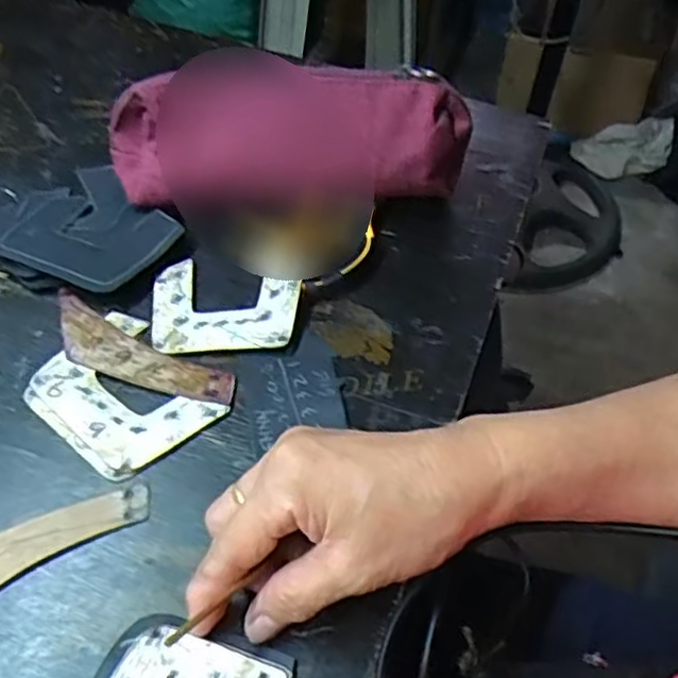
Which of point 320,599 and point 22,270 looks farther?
point 22,270

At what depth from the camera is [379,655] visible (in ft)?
1.001

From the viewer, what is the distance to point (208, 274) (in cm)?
44.4

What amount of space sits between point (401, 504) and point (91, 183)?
0.332 m

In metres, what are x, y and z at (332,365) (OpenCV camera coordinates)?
(-0.004, 0.015, 0.402)

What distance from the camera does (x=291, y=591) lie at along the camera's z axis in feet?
0.934

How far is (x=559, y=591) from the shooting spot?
493mm

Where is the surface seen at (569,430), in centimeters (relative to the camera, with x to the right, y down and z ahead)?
(9.5, 3.8, 29.7)

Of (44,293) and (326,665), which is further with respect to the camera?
(44,293)

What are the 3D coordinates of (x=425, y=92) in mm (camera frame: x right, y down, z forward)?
(55, -157, 459)

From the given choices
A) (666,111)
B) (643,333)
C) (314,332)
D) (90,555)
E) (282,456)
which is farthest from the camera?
(666,111)

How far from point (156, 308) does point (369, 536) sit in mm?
214

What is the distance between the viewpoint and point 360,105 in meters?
0.454

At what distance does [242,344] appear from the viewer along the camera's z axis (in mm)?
402

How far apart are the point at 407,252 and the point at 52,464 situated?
0.803ft

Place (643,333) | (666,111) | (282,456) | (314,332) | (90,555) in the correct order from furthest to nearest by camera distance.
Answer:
(666,111)
(643,333)
(314,332)
(90,555)
(282,456)

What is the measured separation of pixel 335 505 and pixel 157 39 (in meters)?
0.500

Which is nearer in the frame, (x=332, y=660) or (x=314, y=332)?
(x=332, y=660)

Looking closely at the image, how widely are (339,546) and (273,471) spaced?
38 millimetres

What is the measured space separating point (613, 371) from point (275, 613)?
48.36 inches

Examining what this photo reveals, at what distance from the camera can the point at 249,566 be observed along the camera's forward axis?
286mm

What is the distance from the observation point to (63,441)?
36.4 centimetres

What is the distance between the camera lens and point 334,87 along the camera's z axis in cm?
45.7
